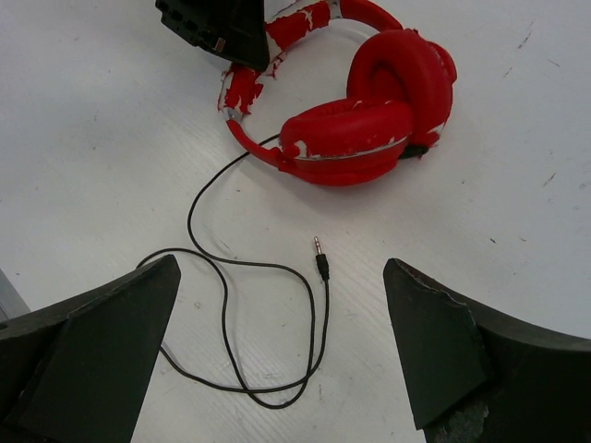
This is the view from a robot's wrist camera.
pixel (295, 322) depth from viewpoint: 0.276 m.
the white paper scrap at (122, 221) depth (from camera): No white paper scrap in this image.
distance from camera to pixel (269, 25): 0.316 m.
